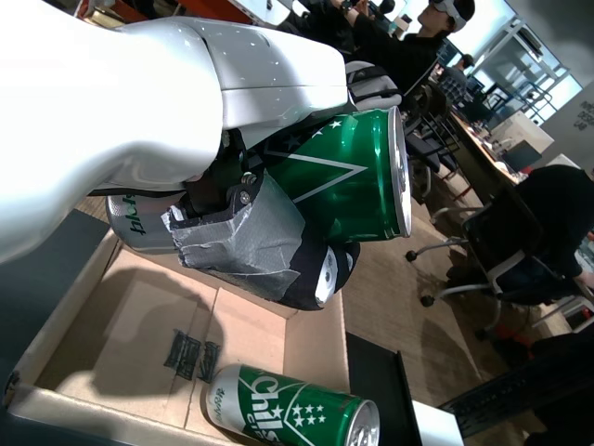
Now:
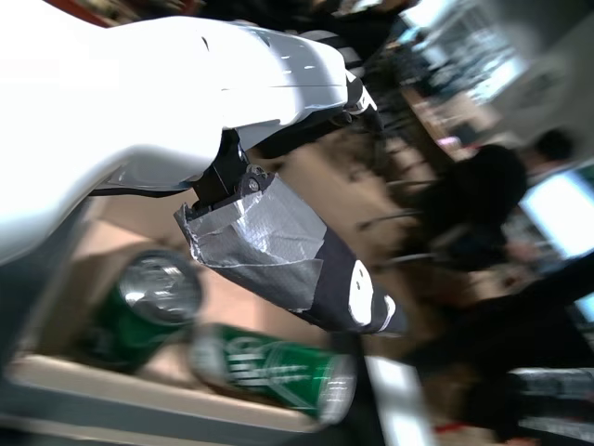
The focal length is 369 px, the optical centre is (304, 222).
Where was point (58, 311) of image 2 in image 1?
[75, 346]
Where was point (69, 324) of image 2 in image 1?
[84, 360]
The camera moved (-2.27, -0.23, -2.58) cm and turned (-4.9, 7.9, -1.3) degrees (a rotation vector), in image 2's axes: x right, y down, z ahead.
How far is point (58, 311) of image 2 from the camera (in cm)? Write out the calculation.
In image 1: (75, 346)
Lens distortion: small
With the camera's turn undone = (75, 346) rotated by (4.9, -7.9, 1.3) degrees = (2, 316)
Shift in x = 2 − 58 = -56 px
Pixels from centre = 2 − 304 = -302 px
Depth = (focal length × move right − pixels from centre × move ahead) ÷ shift = (369 × (-2.27) − (-302) × (-2.58)) ÷ (-56) = (-837.63 − 779.16) ÷ (-56) = -1616.79 ÷ (-56) = 28.9 cm
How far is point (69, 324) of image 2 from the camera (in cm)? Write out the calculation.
In image 1: (84, 360)
Lens distortion: small
With the camera's turn undone = (84, 360) rotated by (4.9, -7.9, 1.3) degrees = (13, 331)
Shift in x = 13 − 69 = -56 px
Pixels from centre = 13 − 304 = -291 px
Depth = (focal length × move right − pixels from centre × move ahead) ÷ shift = (369 × (-2.27) − (-291) × (-2.58)) ÷ (-56) = (-837.63 − 750.78) ÷ (-56) = -1588.41 ÷ (-56) = 28.4 cm
